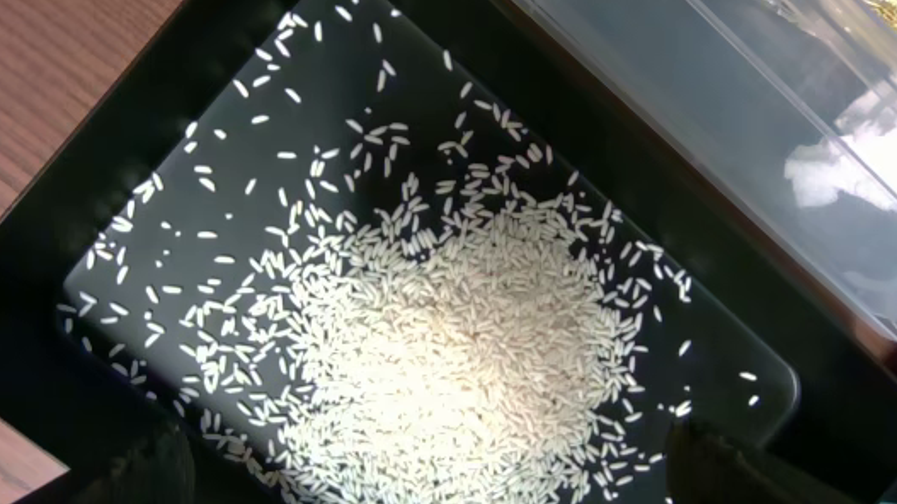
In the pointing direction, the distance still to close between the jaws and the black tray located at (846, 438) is 8cm.
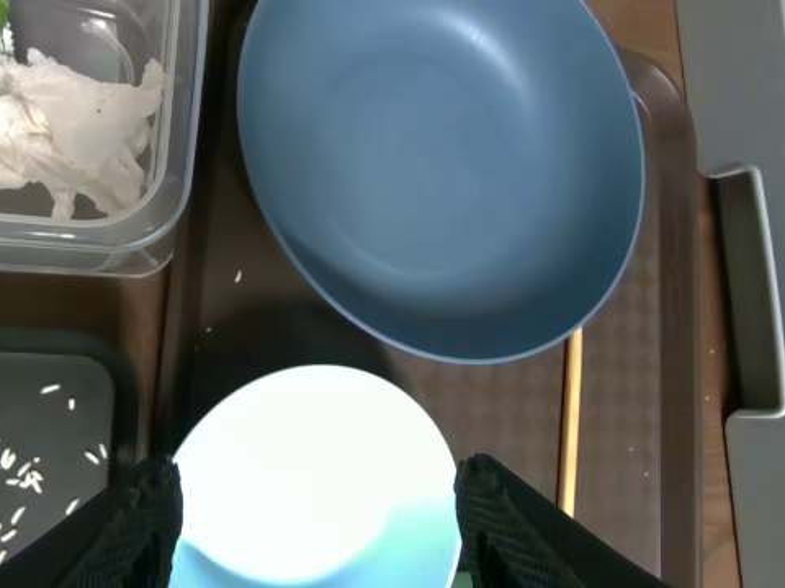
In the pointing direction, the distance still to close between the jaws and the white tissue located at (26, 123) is 12cm.
